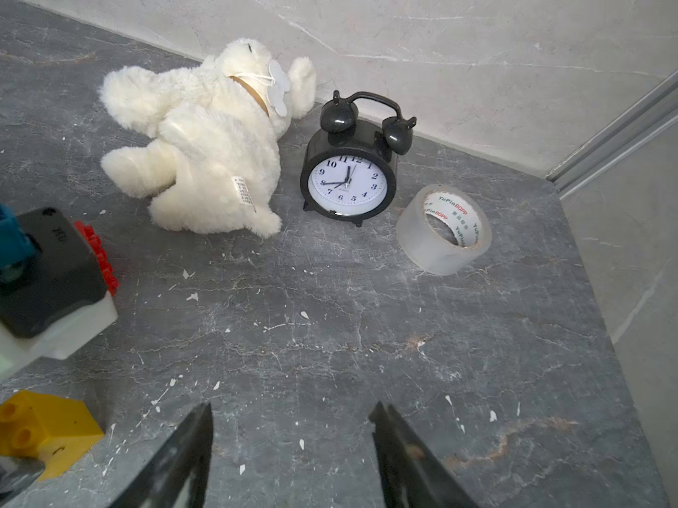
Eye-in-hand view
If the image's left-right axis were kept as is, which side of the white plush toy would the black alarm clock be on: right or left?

right

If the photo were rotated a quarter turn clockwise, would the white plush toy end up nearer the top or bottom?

top

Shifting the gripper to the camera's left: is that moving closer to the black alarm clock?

no

